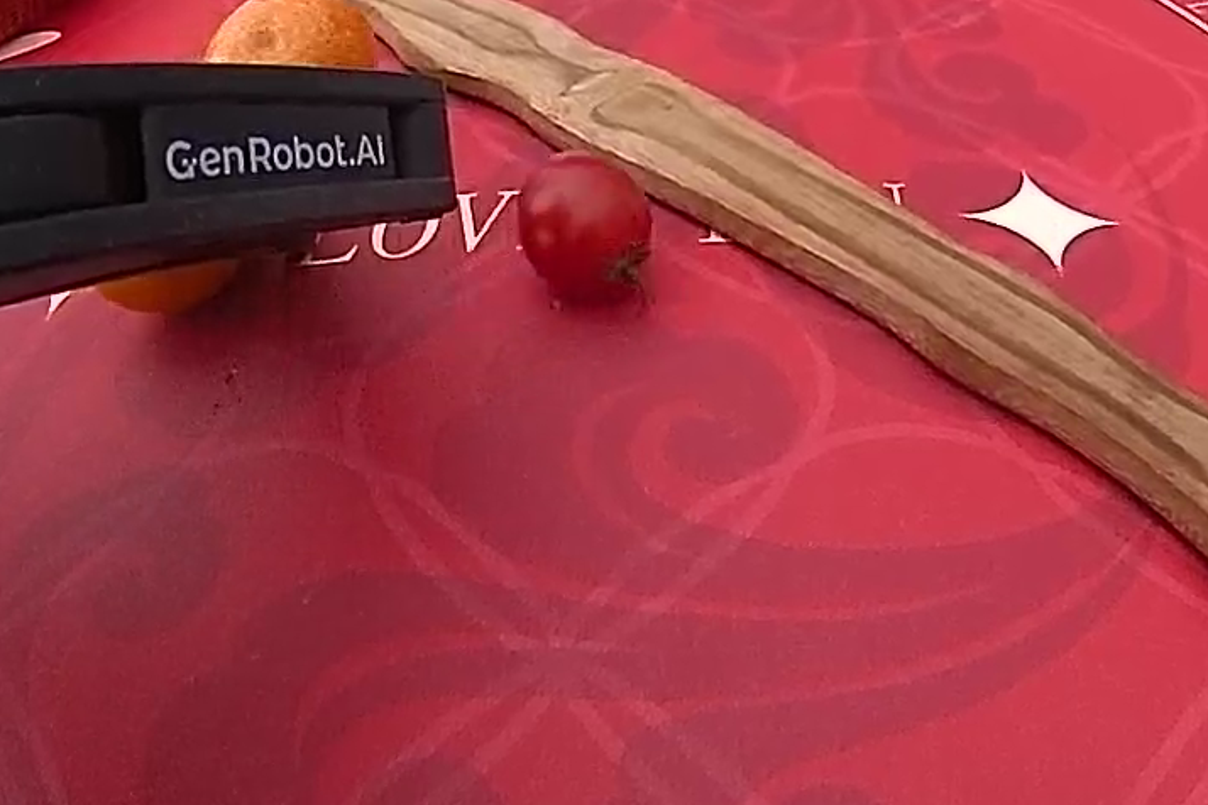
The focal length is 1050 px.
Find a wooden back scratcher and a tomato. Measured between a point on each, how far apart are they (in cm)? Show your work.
Wooden back scratcher: at (983, 318), depth ~ 15.1 cm
Tomato: at (579, 212), depth ~ 15.6 cm
Difference in the image plane ~ 6.4 cm
Depth difference = 15.6 - 15.1 = 0.5 cm
Distance = sqrt(difference in the image plane**2 + depth difference**2) = sqrt(6.4**2 + 0.5**2) = 6.4 cm
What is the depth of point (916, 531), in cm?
13.9
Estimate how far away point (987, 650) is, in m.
0.129
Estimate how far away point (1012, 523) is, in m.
0.140
